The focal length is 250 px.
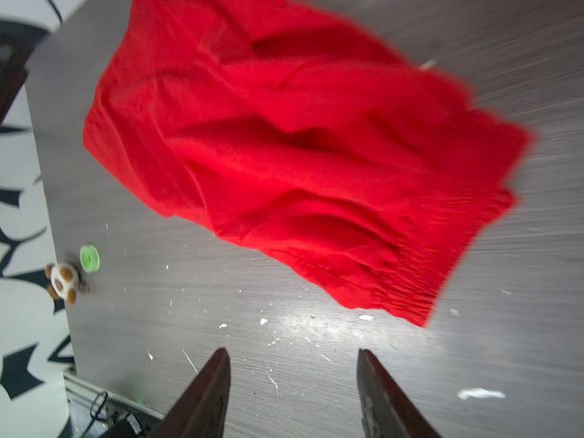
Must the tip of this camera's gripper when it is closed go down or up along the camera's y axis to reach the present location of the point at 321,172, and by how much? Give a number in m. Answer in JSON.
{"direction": "up", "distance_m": 0.092}

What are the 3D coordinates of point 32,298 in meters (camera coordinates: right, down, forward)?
(-0.629, 0.179, 0.600)

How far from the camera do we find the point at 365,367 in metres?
0.083

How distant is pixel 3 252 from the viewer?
1.857 feet

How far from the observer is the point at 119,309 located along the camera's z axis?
48.4 cm

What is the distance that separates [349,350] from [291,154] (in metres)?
0.211

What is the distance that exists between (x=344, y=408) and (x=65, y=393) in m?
0.772

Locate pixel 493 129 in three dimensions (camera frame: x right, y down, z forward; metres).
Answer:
(0.160, -0.067, 0.193)

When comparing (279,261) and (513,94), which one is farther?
(279,261)

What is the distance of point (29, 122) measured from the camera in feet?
2.036

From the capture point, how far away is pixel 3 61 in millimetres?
228

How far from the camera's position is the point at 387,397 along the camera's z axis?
0.215 feet

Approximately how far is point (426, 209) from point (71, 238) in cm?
68.9

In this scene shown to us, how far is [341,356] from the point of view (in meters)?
0.278

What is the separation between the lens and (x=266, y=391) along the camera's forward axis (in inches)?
13.15

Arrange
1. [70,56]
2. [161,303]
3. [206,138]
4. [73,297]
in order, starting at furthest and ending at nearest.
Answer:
[73,297] → [70,56] → [161,303] → [206,138]

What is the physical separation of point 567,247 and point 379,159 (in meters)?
0.153

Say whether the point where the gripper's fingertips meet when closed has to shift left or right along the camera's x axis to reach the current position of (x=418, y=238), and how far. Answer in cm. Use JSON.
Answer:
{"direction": "right", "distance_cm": 11.0}

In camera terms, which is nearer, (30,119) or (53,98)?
(53,98)

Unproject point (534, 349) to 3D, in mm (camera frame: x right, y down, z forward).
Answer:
(199, 100, 198)

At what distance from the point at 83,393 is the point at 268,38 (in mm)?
817

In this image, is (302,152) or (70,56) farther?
(70,56)

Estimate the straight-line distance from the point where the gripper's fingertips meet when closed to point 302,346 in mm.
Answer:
229

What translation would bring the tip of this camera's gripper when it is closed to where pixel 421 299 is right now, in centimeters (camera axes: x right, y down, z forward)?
(11.5, 1.5, 12.1)

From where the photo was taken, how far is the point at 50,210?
1.889ft

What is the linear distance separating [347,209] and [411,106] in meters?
0.099

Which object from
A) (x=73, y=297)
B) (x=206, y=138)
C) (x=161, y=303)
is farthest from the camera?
(x=73, y=297)
